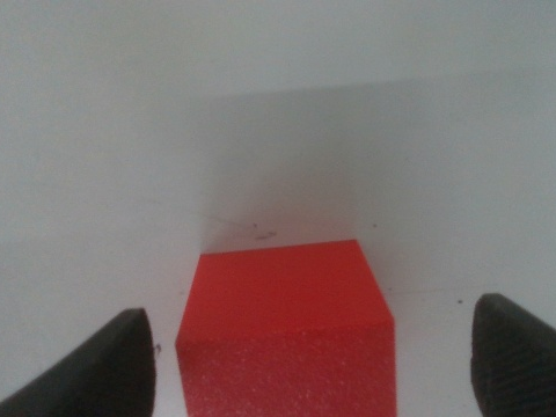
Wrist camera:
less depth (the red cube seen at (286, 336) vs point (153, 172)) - the red cube seen at (286, 336)
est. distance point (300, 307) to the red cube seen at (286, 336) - 1.1 centimeters
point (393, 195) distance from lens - 16.0 centimeters
